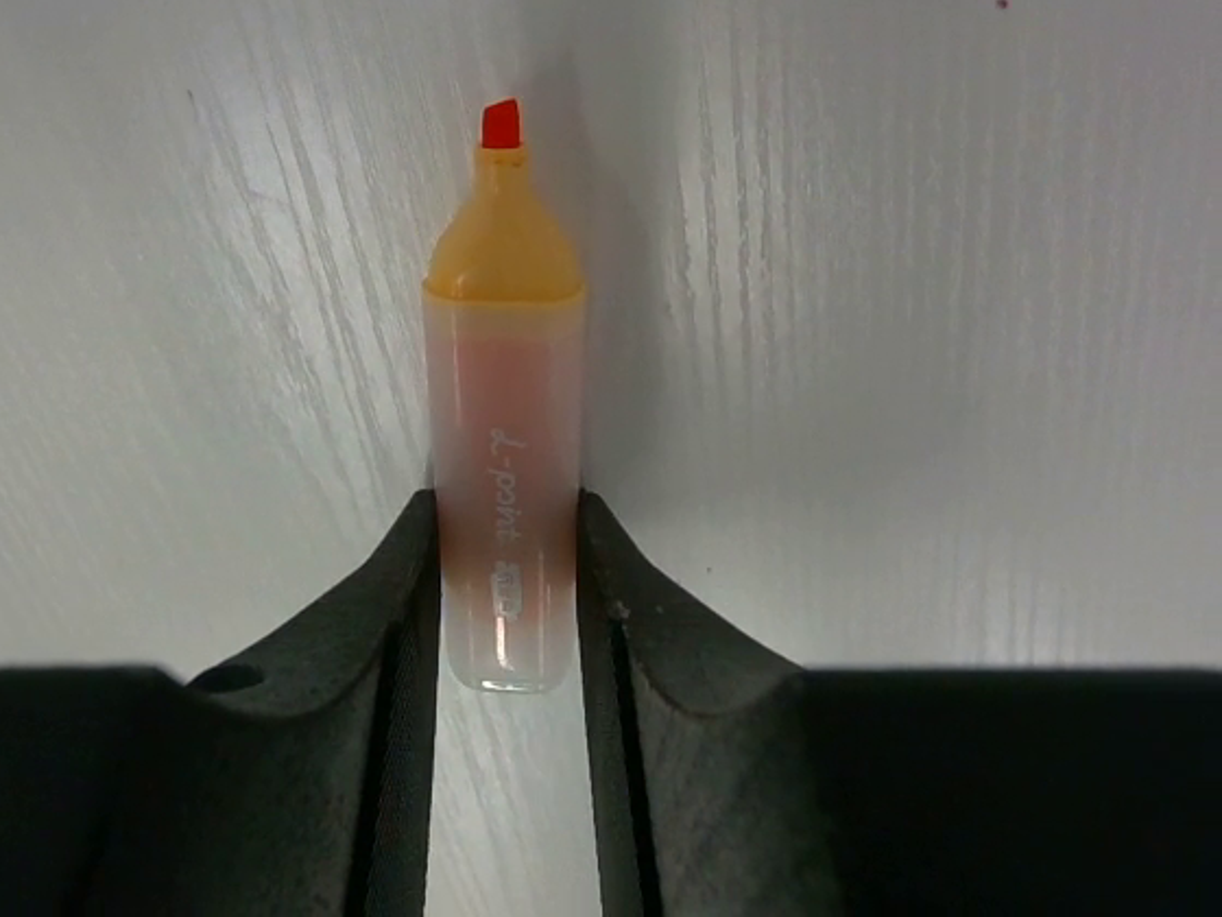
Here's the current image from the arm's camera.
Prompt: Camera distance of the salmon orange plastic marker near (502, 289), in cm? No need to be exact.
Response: around 12 cm

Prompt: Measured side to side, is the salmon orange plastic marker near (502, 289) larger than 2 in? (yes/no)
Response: no

